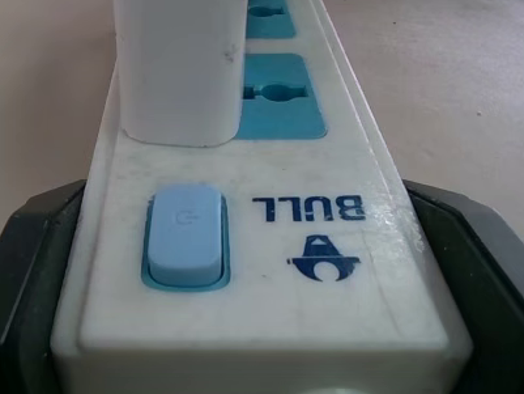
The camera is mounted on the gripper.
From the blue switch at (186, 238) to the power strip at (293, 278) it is 17 millimeters.
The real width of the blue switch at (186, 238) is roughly 12 millimeters.
